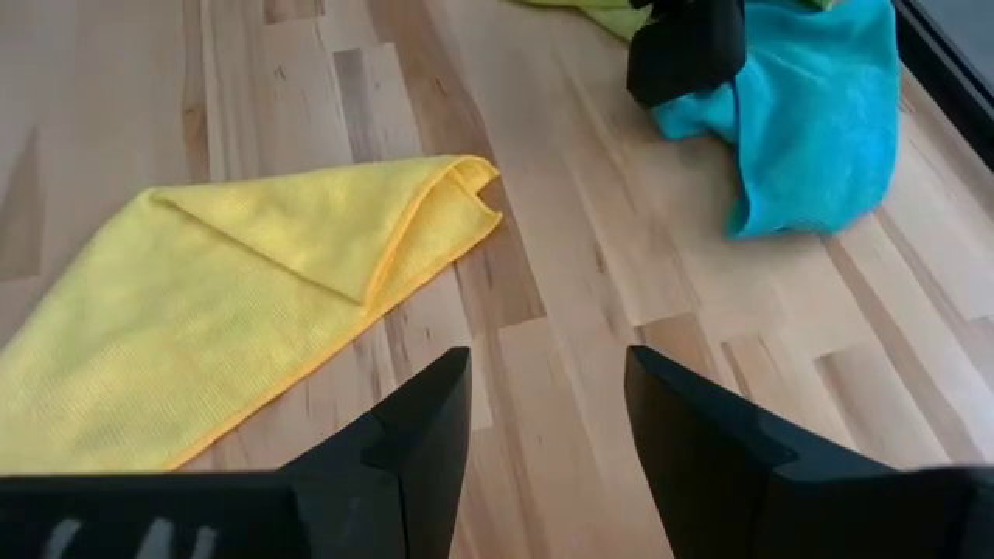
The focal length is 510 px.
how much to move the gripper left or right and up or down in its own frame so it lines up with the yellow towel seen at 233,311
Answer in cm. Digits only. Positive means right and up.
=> -15.9, -5.6
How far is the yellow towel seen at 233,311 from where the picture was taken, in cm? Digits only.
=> 27.3
